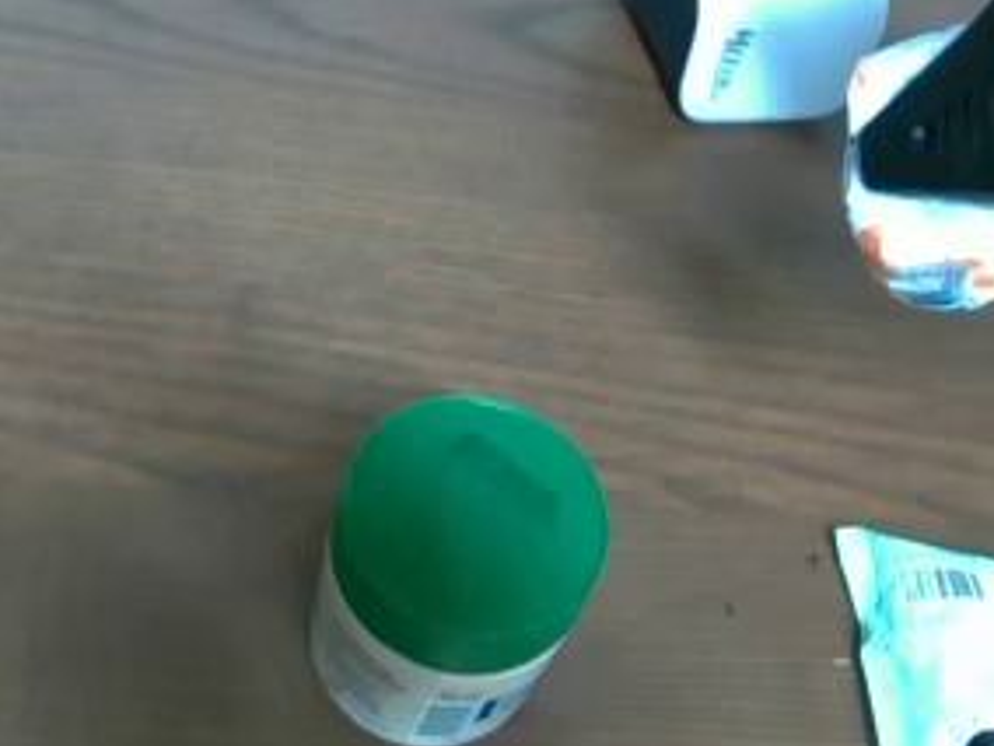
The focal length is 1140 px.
| estimated width of the round green lid | 6.3 cm |
| the round green lid camera depth | 27.0 cm |
